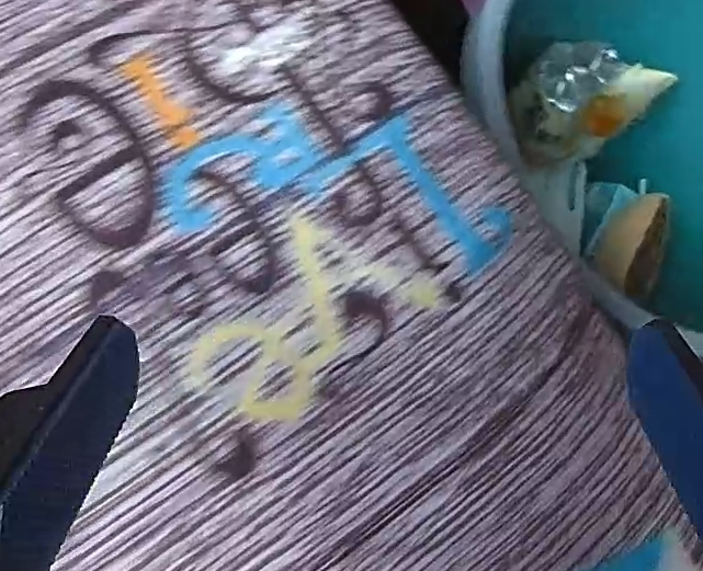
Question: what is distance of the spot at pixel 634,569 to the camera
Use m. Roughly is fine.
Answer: 0.17m

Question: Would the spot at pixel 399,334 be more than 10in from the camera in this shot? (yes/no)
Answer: No

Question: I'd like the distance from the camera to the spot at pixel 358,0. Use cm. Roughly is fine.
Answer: 20cm

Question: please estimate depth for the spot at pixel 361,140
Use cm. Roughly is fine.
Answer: 19cm

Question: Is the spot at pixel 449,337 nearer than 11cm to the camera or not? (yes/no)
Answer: No

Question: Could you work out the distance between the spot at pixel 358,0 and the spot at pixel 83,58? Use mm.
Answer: 86mm

